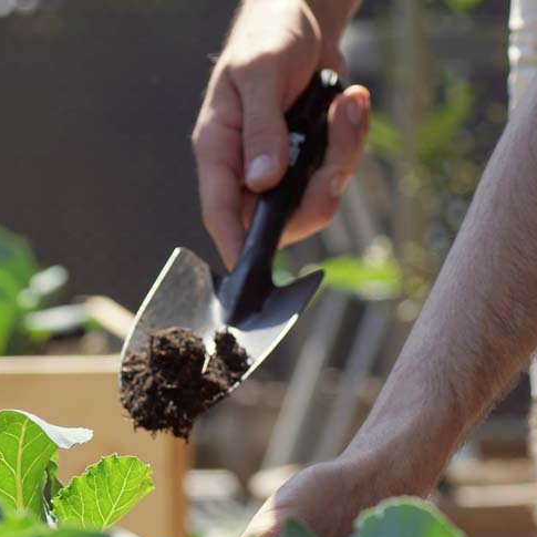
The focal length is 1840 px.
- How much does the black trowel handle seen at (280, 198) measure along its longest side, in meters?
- Approx. 0.20 m
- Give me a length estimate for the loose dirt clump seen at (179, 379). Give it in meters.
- Approx. 0.09 m
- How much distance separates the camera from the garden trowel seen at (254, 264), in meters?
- Approx. 1.32 m
